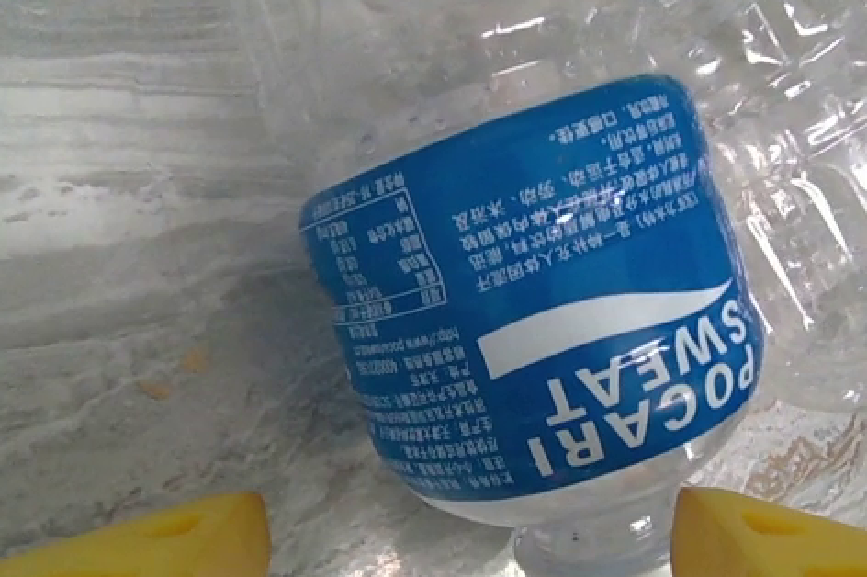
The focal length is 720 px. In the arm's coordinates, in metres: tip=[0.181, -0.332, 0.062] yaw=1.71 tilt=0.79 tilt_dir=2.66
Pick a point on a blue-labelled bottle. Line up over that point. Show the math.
Blue-labelled bottle: pixel (531, 316)
Where the gripper would land: (467, 531)
Offset right in the image ≈ 0.000 m
Offset up in the image ≈ 0.026 m
Image right, in the arm's axes = (cos(yaw), sin(yaw)) = (cos(1.71), sin(1.71)) = (-0.139, 0.990)
Image up, in the arm's axes = (-sin(yaw), cos(yaw)) = (-0.990, -0.139)
Move = offset right × image right + offset up × image up = 0.000 × (-0.139, 0.990) + 0.026 × (-0.990, -0.139) = (-0.026, -0.004) m
Target = tip + move = (0.181, -0.332) + (-0.026, -0.004) = (0.155, -0.336) m
Distance to move = √((-0.026)² + (-0.004)²) = 0.026 m
Lined up before moving (within 0.02 m)? 0.026 ≥ 0.02, so no
